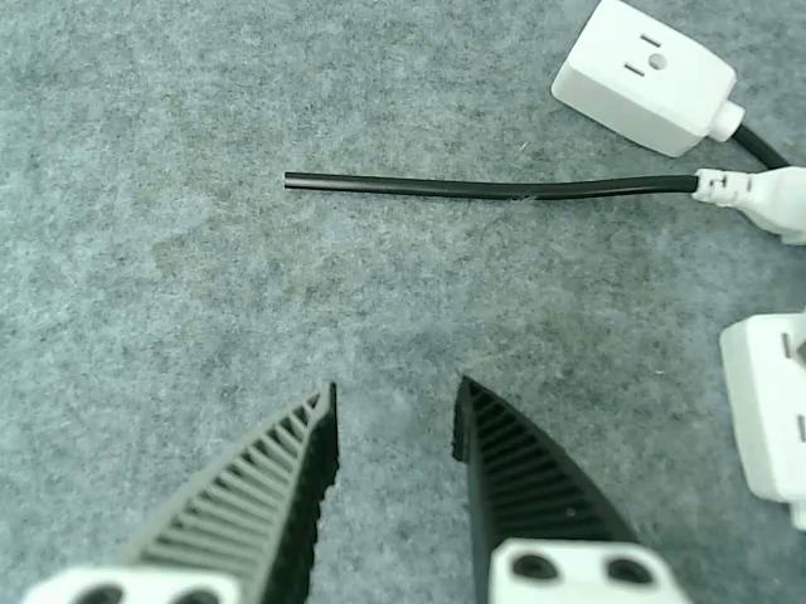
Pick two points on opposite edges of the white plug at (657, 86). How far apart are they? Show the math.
Physical size ~ 4.4 cm
Edges: (576, 42), (735, 130)
Size in pixels = sqrt((735 - 576)**2 + (130 - 42)**2) = 182 px
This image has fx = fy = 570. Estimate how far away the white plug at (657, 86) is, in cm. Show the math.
Distance from the camera = focal length * physical size / size in pixels = 570 * 4.4 / 182 = 13.8 cm
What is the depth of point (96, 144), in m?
0.16
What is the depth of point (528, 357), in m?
0.14
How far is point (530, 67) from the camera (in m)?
0.16
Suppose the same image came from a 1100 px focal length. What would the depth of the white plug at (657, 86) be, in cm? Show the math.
Distance from the camera = focal length * physical size / size in pixels = 1100 * 4.4 / 182 = 26.6 cm
